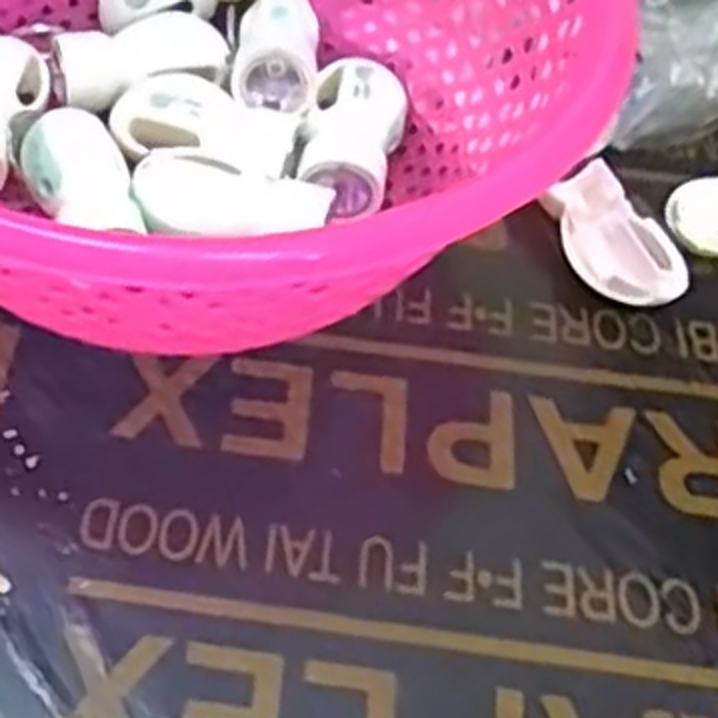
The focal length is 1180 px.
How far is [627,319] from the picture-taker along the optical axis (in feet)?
1.344

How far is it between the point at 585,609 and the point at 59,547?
0.482 ft

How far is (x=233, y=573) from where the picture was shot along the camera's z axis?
1.086 ft

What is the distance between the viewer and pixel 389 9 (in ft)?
1.488

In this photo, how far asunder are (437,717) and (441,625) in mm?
27

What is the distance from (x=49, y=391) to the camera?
0.358 metres

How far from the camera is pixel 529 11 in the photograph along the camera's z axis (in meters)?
0.402

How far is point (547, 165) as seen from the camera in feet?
1.018

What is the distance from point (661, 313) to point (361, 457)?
0.391ft

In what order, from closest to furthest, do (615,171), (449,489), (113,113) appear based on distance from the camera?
(449,489) < (113,113) < (615,171)

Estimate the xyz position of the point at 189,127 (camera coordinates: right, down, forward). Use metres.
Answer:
(-0.058, -0.079, 0.399)

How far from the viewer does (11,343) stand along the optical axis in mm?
367

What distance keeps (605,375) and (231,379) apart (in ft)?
0.392

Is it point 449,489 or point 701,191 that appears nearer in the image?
point 449,489

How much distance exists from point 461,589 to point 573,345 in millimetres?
102

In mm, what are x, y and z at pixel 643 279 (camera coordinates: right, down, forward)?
(90, -26, 402)

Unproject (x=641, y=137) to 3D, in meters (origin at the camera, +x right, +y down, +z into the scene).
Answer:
(0.100, -0.080, 0.446)

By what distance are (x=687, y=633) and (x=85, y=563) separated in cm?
16.5

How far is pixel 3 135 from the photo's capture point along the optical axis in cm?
38.9

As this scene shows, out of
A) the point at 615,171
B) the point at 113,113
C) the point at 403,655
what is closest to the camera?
the point at 403,655

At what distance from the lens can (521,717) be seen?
12.50 inches

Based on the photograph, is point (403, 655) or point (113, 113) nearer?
point (403, 655)
